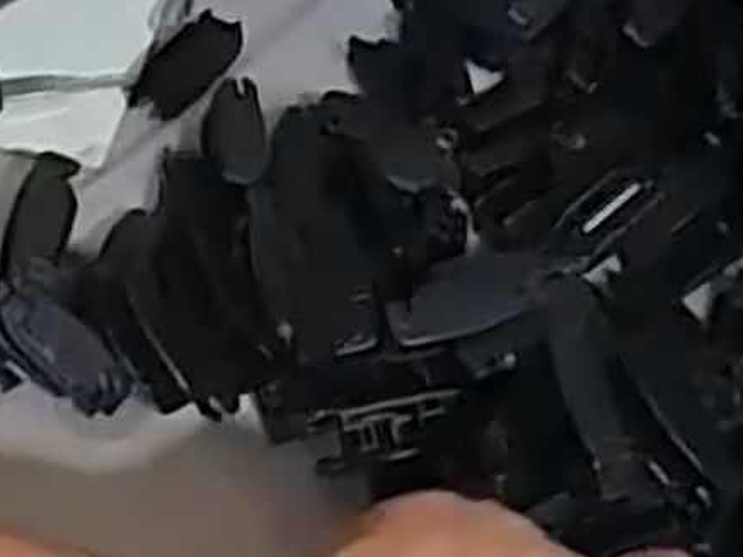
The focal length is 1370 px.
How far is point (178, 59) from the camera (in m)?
0.48
